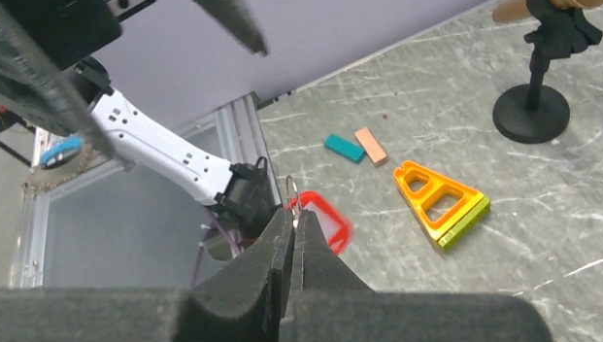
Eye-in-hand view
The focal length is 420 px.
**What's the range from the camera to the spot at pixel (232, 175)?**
60.8 cm

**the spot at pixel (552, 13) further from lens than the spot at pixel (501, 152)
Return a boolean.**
False

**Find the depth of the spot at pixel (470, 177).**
64.6 cm

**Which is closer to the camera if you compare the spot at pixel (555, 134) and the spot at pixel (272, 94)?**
The spot at pixel (555, 134)

